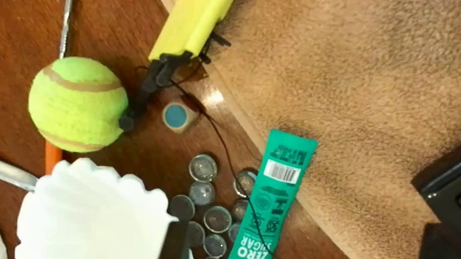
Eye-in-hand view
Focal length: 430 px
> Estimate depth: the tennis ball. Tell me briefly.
0.267 meters from the camera.
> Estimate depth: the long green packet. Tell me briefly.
0.274 meters from the camera.
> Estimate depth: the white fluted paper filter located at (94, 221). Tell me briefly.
0.339 meters from the camera.
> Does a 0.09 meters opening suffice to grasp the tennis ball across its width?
Yes.
